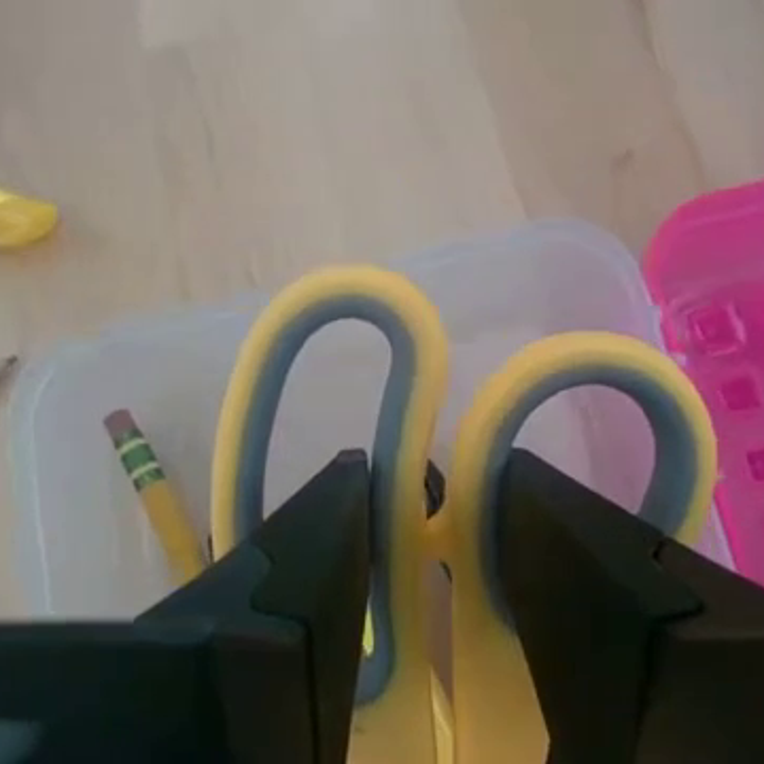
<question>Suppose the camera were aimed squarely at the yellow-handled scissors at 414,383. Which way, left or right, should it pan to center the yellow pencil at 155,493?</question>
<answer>Left</answer>
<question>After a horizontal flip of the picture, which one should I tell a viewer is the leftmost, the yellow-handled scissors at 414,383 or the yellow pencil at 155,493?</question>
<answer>The yellow-handled scissors</answer>
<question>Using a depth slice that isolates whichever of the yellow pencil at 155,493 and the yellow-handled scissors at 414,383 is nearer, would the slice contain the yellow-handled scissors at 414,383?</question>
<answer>Yes</answer>
